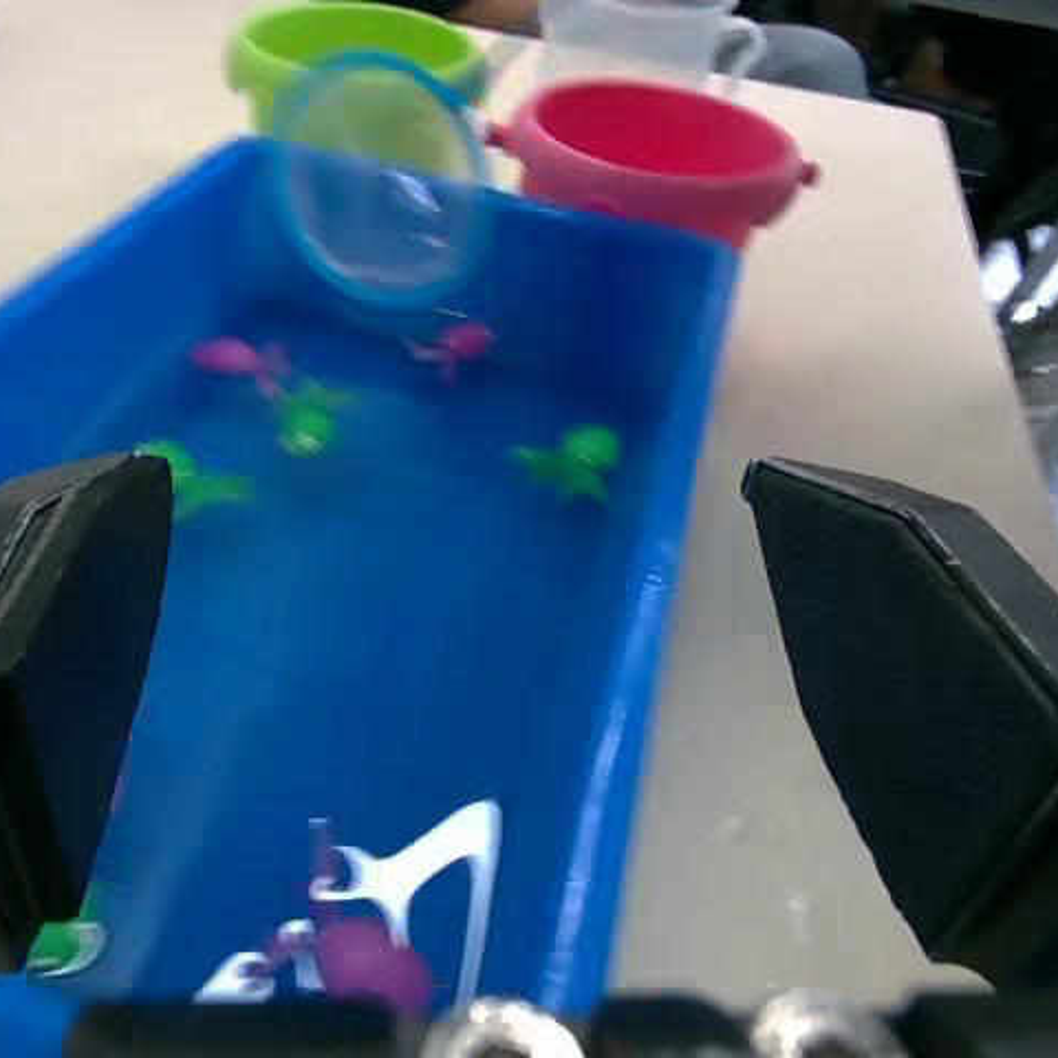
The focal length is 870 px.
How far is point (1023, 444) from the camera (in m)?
0.37
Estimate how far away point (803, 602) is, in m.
0.09
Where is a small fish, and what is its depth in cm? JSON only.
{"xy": [225, 353], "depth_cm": 32.1}
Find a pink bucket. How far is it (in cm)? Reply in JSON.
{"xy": [587, 126], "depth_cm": 35.7}
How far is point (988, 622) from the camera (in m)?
0.06
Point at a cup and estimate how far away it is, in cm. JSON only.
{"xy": [622, 49], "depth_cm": 43.7}
